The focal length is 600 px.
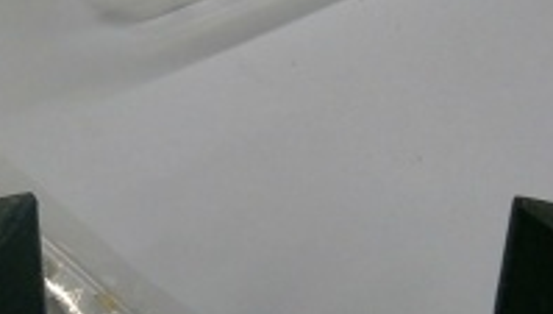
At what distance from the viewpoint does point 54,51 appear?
0.731 feet

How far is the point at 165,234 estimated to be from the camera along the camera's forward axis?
17.5 centimetres

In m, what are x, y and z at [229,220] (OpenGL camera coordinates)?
(-0.015, -0.019, -0.181)

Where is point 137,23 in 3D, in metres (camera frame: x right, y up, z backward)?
(-0.056, 0.053, -0.238)

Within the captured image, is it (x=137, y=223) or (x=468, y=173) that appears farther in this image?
(x=468, y=173)

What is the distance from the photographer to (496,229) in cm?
19.2

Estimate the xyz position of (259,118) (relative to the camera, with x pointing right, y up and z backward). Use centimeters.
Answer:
(-0.6, 1.3, -21.1)

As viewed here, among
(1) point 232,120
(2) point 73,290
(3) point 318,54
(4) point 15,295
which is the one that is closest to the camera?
(4) point 15,295

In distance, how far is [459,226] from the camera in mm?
190

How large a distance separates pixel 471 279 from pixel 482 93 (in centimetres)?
8.3

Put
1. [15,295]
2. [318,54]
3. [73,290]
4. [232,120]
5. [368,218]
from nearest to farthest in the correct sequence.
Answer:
[15,295], [73,290], [368,218], [232,120], [318,54]

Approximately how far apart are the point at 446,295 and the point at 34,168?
13.0cm

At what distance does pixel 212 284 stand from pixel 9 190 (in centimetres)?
7.0

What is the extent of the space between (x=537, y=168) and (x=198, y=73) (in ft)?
0.398

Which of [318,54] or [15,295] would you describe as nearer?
[15,295]

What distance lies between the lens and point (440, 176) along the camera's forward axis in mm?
204

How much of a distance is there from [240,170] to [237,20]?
7.9 cm

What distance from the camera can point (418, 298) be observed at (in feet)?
0.563

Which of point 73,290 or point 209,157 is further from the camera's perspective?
point 209,157

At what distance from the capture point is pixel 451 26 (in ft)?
0.852

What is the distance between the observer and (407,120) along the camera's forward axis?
21.9 centimetres

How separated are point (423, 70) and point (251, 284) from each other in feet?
0.380

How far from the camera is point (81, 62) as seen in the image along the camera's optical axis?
8.66 inches
